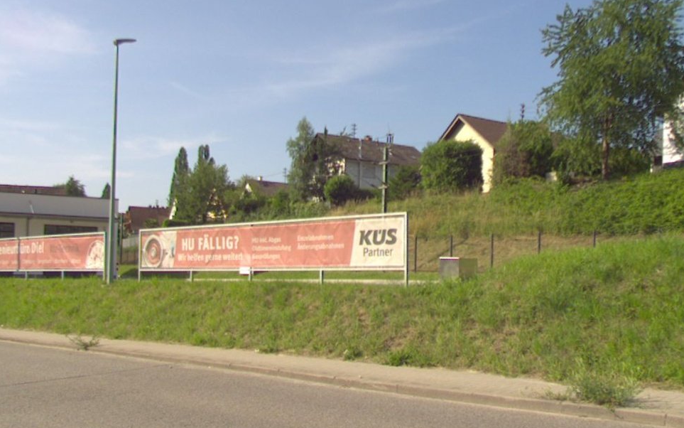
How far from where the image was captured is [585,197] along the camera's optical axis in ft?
141

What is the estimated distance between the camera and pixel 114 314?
493 inches

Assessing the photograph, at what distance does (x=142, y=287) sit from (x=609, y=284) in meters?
9.38

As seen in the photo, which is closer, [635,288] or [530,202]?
[635,288]

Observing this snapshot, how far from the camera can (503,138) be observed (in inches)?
2233

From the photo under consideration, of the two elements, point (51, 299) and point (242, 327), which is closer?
point (242, 327)

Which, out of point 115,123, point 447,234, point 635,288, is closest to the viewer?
point 635,288

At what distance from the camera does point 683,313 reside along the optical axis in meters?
8.66

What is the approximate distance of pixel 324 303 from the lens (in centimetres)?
1170

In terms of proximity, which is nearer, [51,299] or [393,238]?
[393,238]

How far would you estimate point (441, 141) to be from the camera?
197ft

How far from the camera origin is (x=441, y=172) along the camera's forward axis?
59.9 meters

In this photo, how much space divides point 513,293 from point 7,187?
50070 millimetres

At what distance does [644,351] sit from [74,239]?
15.7 m

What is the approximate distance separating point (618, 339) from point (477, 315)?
9.21ft

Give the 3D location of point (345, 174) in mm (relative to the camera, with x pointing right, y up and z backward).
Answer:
(350, 3864, -73213)

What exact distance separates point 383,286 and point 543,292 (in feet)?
8.59

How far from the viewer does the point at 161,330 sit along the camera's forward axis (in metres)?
10.9

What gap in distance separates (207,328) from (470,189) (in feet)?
149

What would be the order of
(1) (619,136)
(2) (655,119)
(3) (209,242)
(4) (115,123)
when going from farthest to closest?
(1) (619,136) > (2) (655,119) > (4) (115,123) > (3) (209,242)

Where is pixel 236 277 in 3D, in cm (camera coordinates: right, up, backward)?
(-205, -120, -1366)

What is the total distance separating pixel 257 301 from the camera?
41.0 ft

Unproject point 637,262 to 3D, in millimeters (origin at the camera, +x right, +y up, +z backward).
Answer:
(4168, -669, -9989)
